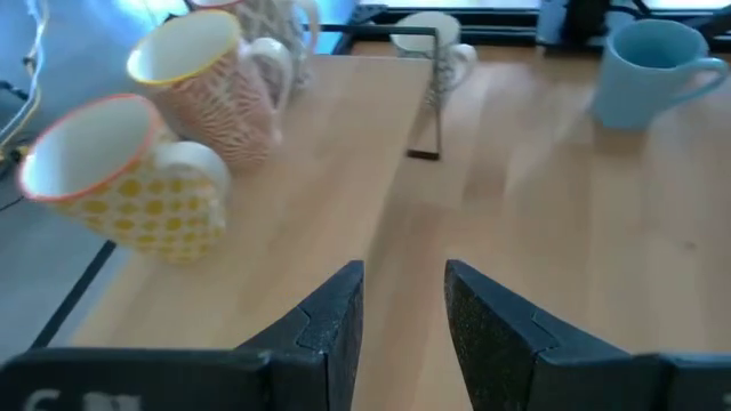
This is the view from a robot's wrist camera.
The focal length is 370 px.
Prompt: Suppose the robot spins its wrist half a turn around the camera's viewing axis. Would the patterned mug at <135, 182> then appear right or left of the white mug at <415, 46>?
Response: right

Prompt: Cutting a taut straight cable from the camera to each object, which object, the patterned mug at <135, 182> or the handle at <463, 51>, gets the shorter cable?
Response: the patterned mug

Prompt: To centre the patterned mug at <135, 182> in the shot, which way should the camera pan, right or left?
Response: left

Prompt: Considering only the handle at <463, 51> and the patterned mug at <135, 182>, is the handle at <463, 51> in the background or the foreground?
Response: the background

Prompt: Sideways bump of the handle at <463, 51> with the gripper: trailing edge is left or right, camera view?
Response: left

